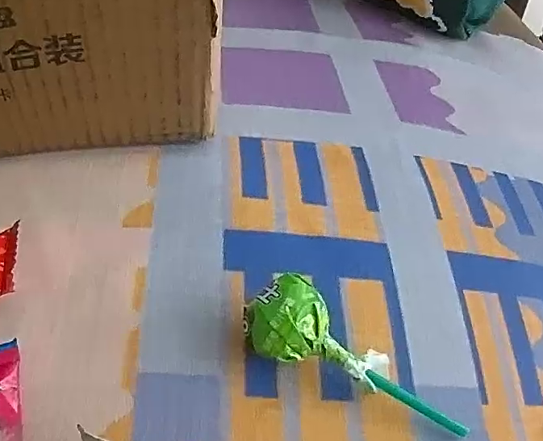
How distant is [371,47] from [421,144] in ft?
0.31

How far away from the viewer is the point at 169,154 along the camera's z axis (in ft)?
0.66

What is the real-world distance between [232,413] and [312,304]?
3.8 centimetres

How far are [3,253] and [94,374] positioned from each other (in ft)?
0.16

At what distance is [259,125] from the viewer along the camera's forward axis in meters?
0.22

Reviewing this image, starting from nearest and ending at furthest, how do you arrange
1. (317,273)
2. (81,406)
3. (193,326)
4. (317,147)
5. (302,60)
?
(81,406) < (193,326) < (317,273) < (317,147) < (302,60)

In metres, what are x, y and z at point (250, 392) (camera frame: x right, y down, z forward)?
(-0.005, 0.050, 0.138)

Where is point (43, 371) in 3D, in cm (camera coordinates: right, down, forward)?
(-6.8, 4.3, 13.3)

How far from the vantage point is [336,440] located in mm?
132

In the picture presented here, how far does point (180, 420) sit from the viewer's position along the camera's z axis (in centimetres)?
12.9

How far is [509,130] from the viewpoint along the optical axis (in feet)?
0.85

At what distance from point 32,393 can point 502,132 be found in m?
0.26

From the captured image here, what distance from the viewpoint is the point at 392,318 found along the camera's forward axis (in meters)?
0.16

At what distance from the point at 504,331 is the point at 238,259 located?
0.10 metres

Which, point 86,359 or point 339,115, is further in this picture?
point 339,115

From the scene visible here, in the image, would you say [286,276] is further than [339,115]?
No

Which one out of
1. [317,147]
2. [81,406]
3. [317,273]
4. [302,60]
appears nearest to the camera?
[81,406]

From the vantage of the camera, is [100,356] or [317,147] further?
[317,147]

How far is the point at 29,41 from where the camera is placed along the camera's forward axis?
6.02 inches

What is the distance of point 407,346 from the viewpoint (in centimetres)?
15.7

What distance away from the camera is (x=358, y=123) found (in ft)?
0.77

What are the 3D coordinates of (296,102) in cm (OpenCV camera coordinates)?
(1.4, -5.8, 23.9)

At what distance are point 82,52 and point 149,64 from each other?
0.02 metres
